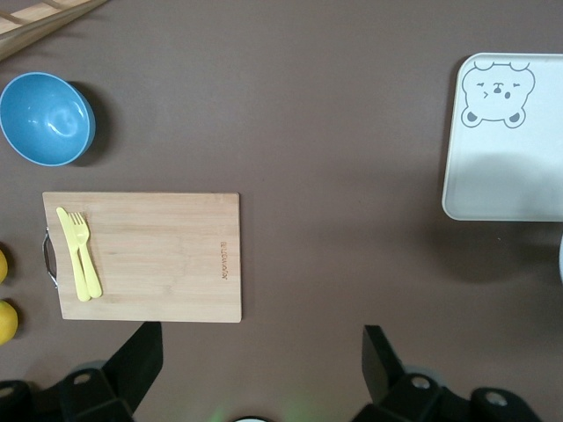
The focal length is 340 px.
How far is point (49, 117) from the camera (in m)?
0.536
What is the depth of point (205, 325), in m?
0.636
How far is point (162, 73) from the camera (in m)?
0.536
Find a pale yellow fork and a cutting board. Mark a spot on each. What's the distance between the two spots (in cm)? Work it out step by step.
Pale yellow fork: at (81, 228), depth ≈ 57.8 cm
Cutting board: at (164, 250), depth ≈ 59.0 cm
Gap in the image plane ≈ 14.5 cm
Depth gap = 59.0 − 57.8 = 1.2 cm
Distance = √(gap in the image plane² + depth gap²) = √(14.5² + 1.2²) = 14.5 cm
